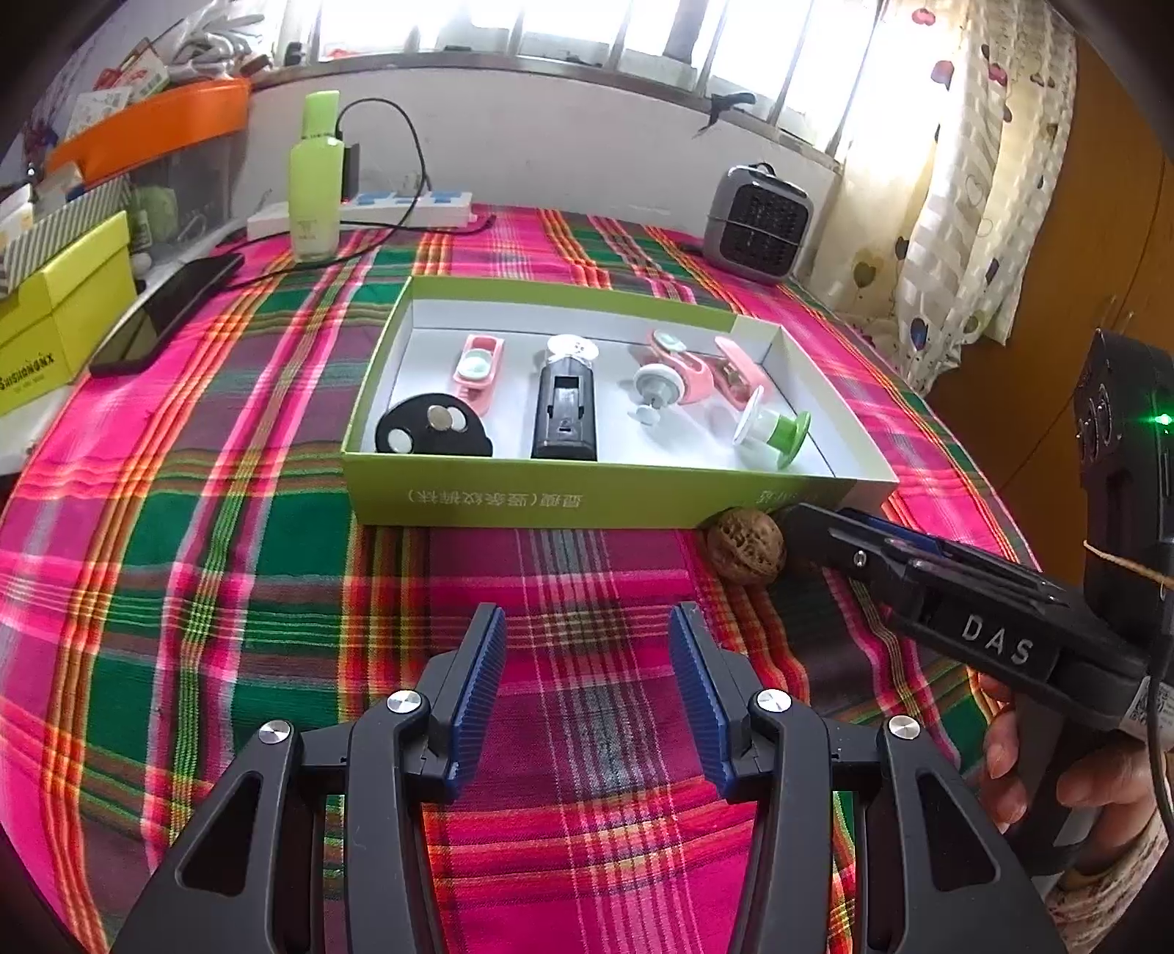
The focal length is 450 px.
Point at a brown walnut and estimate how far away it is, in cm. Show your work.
Pixel: (745, 547)
Endpoints: (743, 507), (743, 585)
Apparent size = 585 - 507 = 78 px
Physical size ≈ 3.0 cm
Depth = focal length × physical size / apparent size = 450 × 3.0 / 78 = 17.3 cm
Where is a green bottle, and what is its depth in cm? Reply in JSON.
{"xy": [316, 180], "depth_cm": 24.7}
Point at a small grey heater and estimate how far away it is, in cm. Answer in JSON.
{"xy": [760, 221], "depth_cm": 40.9}
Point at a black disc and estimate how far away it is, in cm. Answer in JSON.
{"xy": [434, 430], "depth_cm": 15.8}
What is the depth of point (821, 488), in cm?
17.3
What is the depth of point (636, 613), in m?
0.154
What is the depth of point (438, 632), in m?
0.133
